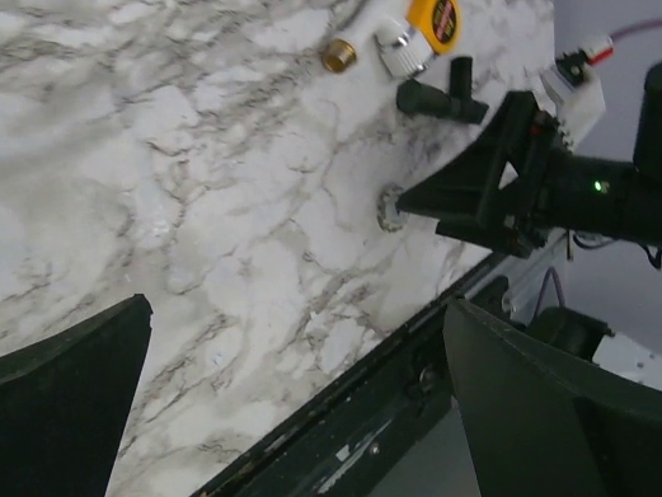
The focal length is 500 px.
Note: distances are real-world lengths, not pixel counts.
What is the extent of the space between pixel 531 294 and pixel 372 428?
1.156 ft

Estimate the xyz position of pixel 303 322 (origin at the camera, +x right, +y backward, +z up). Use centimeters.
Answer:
(-2.3, -41.2, -6.1)

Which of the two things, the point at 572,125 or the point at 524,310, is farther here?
the point at 524,310

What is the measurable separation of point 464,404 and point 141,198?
9.26 inches

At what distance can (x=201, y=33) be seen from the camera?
1.013 feet

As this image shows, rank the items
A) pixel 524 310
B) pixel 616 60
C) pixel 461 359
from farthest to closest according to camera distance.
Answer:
pixel 524 310 → pixel 616 60 → pixel 461 359

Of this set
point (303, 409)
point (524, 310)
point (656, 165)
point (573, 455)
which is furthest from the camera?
point (524, 310)

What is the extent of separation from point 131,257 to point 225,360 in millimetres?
108

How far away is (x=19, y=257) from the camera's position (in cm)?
25.6

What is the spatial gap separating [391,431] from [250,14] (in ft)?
1.365

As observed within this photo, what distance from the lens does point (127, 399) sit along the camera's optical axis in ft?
0.437

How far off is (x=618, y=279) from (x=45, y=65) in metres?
0.790

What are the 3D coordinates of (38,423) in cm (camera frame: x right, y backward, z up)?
(-5.4, -8.9, -3.2)

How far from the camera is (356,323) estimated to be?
0.461 metres

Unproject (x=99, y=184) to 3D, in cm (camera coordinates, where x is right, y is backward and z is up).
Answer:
(-13.2, -27.9, 3.6)

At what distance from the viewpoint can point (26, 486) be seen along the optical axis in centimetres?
8.6

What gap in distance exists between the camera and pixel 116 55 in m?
0.275

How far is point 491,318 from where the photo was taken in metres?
0.124

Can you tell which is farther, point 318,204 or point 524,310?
point 524,310

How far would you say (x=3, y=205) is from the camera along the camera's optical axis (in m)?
0.247

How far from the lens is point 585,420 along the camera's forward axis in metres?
0.075

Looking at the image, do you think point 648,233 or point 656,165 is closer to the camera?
point 656,165

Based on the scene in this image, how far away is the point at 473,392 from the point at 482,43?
1.645 ft
